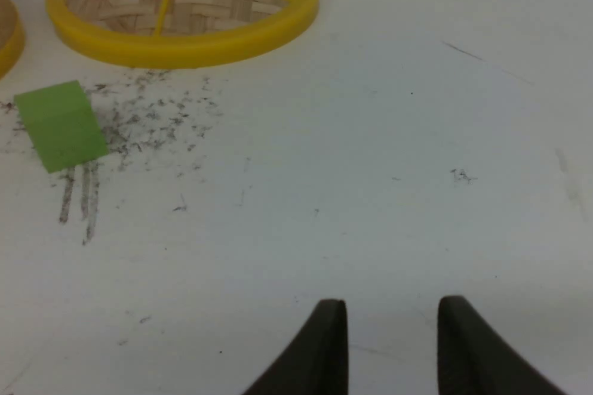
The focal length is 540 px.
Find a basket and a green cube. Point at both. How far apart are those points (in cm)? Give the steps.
Basket: pixel (141, 20), depth ≈ 39.9 cm
Green cube: pixel (54, 107), depth ≈ 29.8 cm
Difference across the image ≈ 8.0 cm
Depth difference = 39.9 − 29.8 = 10.1 cm
Total distance = √(difference across the image² + depth difference²) = √(8.0² + 10.1²) = 12.9 cm
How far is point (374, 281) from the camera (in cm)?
26.2
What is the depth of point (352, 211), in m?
0.296
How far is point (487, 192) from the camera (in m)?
0.311
